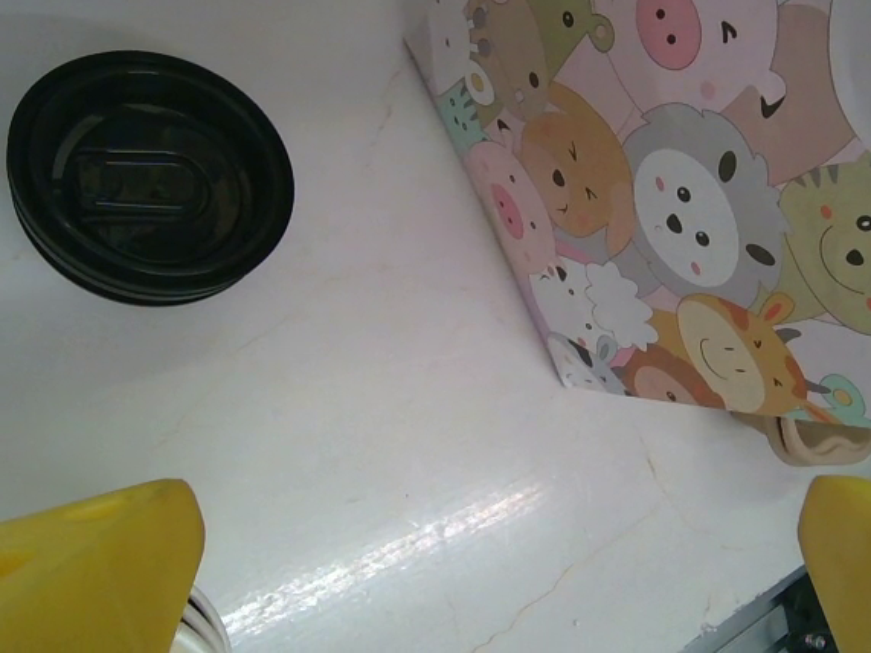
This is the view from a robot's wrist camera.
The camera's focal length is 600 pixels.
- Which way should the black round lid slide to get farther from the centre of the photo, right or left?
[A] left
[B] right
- A
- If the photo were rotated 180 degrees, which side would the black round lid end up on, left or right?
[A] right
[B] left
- A
